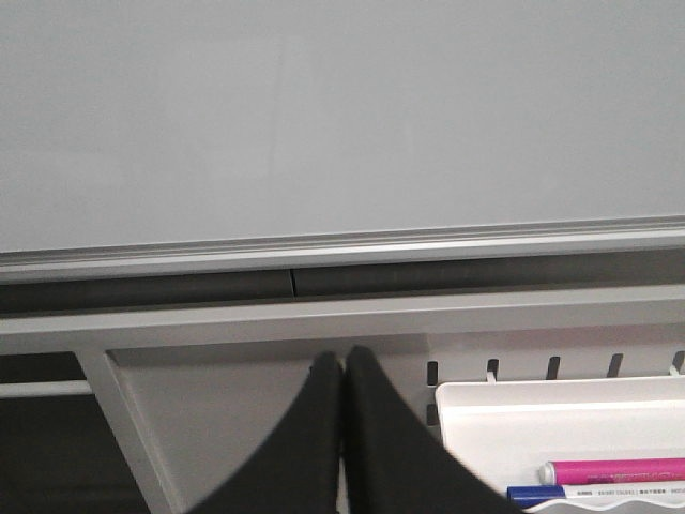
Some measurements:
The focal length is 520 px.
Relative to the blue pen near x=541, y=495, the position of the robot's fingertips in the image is higher.
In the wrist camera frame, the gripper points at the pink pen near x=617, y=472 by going down.
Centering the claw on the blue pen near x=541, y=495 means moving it 11.6 centimetres to the right and 17.7 centimetres down.
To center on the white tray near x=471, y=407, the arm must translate right.
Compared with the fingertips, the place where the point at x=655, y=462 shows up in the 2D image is lower.
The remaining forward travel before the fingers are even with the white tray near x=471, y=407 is 20.3 centimetres.
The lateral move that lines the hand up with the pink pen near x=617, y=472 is 16.7 centimetres to the right.
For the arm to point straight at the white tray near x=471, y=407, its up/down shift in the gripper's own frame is 16.2 centimetres down.
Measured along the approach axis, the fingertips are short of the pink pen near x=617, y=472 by 15.4 centimetres.
